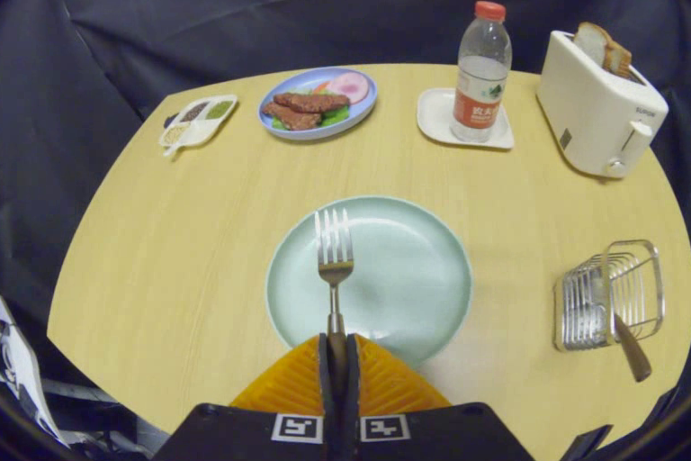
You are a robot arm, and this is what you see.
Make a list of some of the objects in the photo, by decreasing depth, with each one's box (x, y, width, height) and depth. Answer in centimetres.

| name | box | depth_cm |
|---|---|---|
| blue oval plate | [257, 67, 121, 73] | 51.2 |
| white square plate | [417, 87, 98, 62] | 41.7 |
| light green plate | [266, 196, 206, 170] | 28.1 |
| plastic water bottle | [451, 1, 61, 141] | 23.8 |

